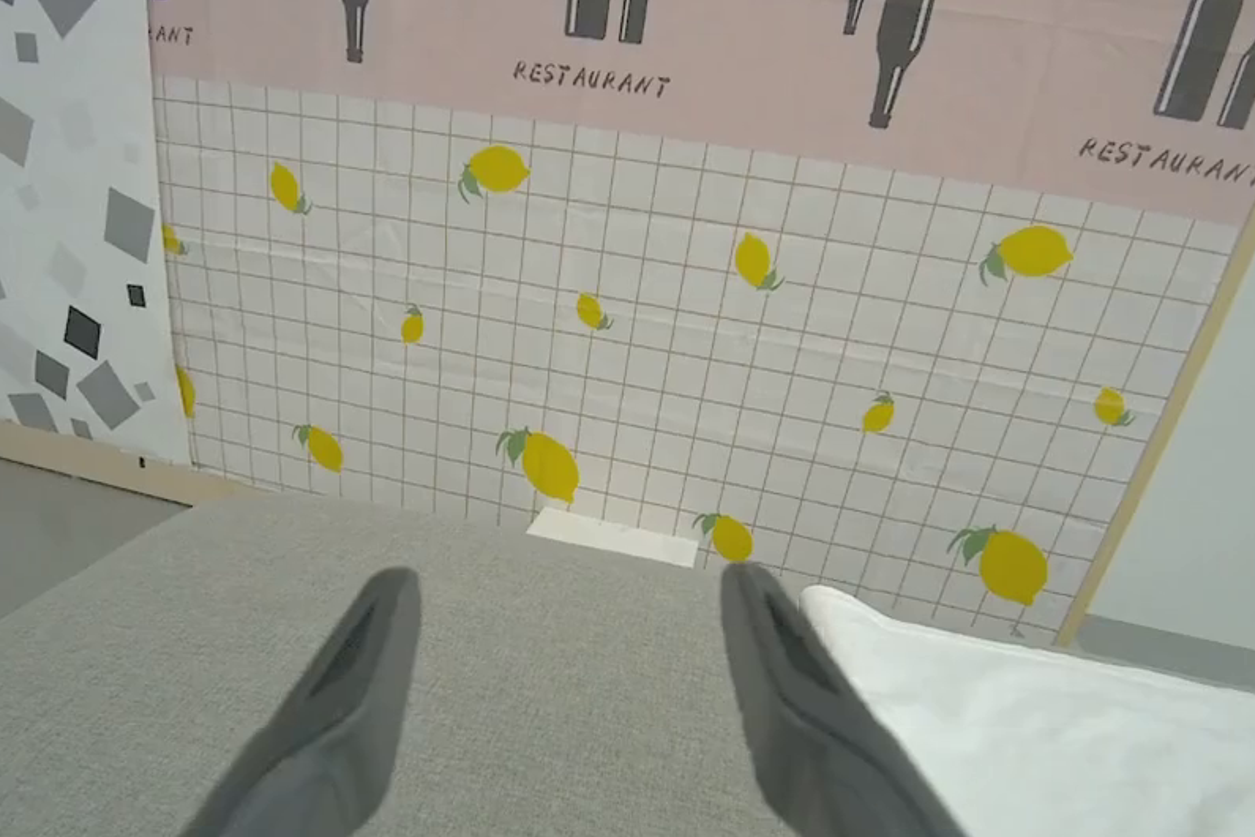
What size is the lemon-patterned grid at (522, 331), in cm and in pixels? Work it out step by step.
Physical size ≈ 125.1 cm
Edges: (171, 273), (1150, 437)
Size in pixels = √((1150 − 171)² + (437 − 273)²) = 993 px
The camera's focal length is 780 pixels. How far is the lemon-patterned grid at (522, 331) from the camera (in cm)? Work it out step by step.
Depth = focal length × physical size / size in pixels = 780 × 125.1 / 993 = 98.3 cm
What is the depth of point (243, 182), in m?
1.002
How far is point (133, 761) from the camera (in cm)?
32.5
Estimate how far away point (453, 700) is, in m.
0.374
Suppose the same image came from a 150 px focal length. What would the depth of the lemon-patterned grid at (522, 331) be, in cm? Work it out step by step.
Depth = focal length × physical size / size in pixels = 150 × 125.1 / 993 = 18.9 cm
